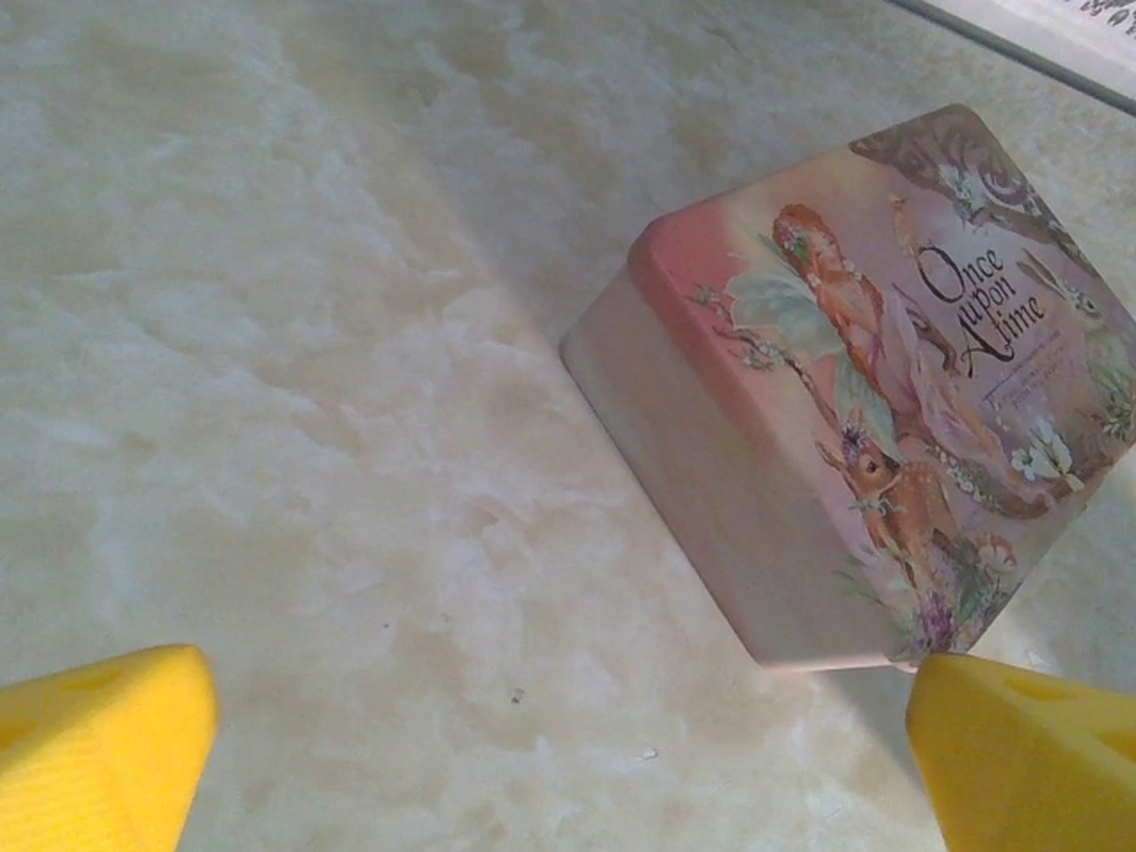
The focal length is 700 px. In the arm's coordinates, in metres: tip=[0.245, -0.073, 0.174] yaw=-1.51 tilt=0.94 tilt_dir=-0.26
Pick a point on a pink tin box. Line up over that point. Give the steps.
Pink tin box: pixel (852, 393)
Where the gripper would land: (364, 716)
Gap right in the image ≈ 0.144 m
Gap up in the image ≈ 0.106 m
Image right, in the arm's axes = (cos(yaw), sin(yaw)) = (cos(-1.51), sin(-1.51)) = (0.061, -0.998)
Image up, in the arm's axes = (-sin(yaw), cos(yaw)) = (0.998, 0.061)
Move = gap right × image right + gap up × image up = 0.144 × (0.061, -0.998) + 0.106 × (0.998, 0.061) = (0.115, -0.137) m
New position = tip + move = (0.245, -0.073) + (0.115, -0.137) = (0.360, -0.210) m
Length of the move = √(0.115² + (-0.137)²) = 0.179 m
Lined up already (within 0.02 m)? 0.179 ≥ 0.02, so no
